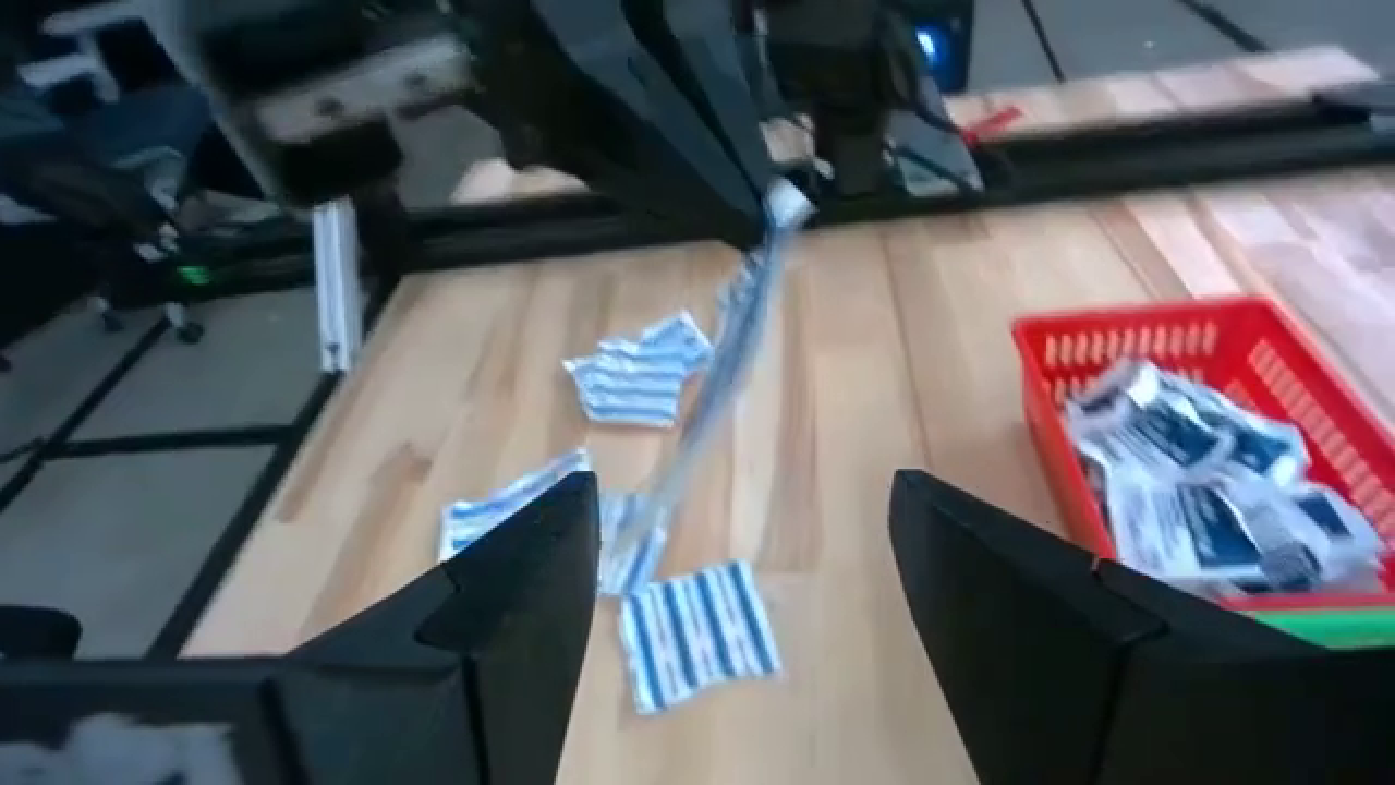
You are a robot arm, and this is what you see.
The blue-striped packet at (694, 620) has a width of 64 millimeters.
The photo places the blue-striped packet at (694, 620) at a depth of 313 millimeters.
